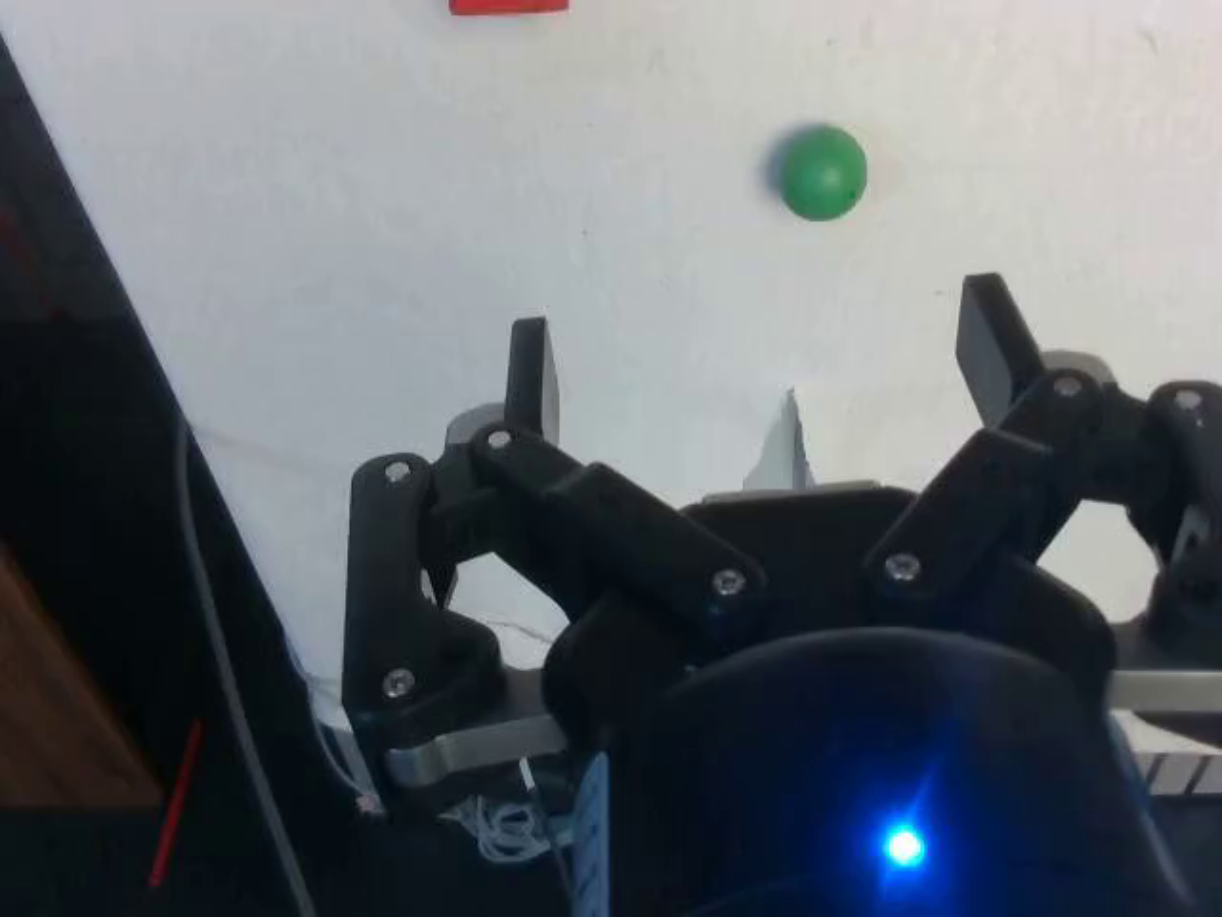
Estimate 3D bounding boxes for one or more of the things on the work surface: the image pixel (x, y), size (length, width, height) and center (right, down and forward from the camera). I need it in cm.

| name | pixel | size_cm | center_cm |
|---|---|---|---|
| green ball | [823, 170] | [3.9, 3.4, 4.1] | [10.3, -14.3, 56.9] |

